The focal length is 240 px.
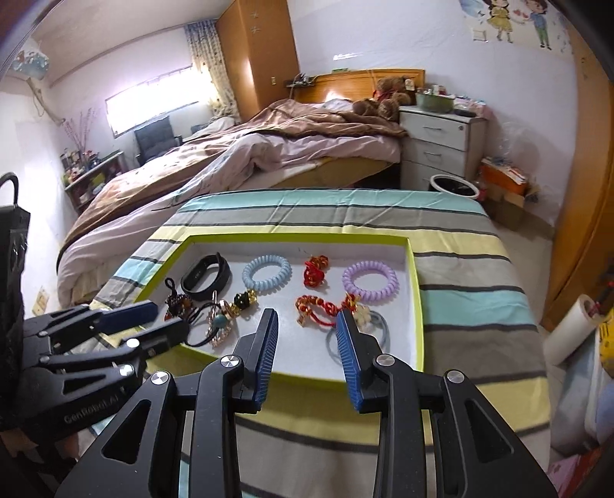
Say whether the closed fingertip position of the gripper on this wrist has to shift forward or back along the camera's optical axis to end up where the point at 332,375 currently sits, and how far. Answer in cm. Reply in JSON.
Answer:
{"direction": "forward", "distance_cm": 3.3}

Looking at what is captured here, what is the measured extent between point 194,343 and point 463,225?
35.9cm

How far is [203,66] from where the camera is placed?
1.884m

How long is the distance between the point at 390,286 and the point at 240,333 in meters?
0.145

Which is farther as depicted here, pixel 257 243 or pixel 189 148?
pixel 189 148

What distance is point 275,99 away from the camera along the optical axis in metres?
2.010

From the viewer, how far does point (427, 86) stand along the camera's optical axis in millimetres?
1097

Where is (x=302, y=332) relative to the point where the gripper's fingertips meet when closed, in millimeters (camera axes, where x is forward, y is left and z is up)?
(67, 4, -28)

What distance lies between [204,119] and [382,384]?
312.2cm

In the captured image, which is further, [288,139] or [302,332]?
[288,139]

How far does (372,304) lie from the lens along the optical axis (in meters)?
0.206

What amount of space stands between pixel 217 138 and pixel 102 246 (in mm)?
1497

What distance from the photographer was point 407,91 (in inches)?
41.80

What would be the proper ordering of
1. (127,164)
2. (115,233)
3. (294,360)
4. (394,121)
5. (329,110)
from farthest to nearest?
(127,164) > (329,110) > (394,121) > (115,233) > (294,360)

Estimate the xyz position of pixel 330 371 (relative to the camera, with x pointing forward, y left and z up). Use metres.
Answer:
(0.165, -0.020, -0.087)

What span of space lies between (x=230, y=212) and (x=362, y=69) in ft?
6.250

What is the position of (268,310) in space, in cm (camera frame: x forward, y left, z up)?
(11.6, 1.9, -2.7)

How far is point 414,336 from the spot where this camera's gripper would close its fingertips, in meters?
0.087

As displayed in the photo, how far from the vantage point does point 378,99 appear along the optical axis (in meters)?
1.189

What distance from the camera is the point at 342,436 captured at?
0.412ft

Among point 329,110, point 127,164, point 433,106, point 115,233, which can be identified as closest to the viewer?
point 115,233

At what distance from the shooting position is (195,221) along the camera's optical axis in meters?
0.397

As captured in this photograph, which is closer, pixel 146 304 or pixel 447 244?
pixel 146 304

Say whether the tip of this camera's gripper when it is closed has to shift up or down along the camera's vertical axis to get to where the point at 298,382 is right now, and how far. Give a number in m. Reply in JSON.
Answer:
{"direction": "down", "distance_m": 0.050}

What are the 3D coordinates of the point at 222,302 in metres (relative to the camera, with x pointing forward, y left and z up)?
(0.214, 0.079, -0.043)

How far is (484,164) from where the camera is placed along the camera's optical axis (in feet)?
3.089

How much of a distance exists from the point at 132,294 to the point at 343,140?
988 millimetres
